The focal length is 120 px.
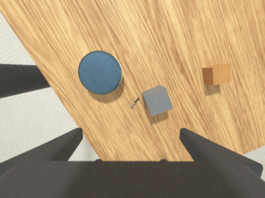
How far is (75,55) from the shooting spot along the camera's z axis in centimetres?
26.1

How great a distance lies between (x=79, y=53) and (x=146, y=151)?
0.283 metres

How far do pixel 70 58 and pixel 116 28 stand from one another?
11.5 cm

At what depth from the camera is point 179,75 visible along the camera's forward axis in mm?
274

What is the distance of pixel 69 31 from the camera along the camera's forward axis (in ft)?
0.819

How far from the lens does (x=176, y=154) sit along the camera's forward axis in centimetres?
32.4

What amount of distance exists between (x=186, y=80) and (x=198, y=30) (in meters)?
0.105

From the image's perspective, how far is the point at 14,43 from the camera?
1.077 metres

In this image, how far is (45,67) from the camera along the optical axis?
0.872ft

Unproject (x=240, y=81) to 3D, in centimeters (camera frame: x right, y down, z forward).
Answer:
(24.6, -4.0, 28.0)

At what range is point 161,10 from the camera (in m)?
0.244

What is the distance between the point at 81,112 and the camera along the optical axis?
291 mm

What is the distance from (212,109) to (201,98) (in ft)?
0.129

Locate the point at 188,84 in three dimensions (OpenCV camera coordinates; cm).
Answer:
(12.7, -3.4, 28.0)

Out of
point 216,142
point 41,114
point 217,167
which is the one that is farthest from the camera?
point 41,114

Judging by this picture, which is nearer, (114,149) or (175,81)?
(175,81)

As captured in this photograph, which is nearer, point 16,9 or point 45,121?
point 16,9
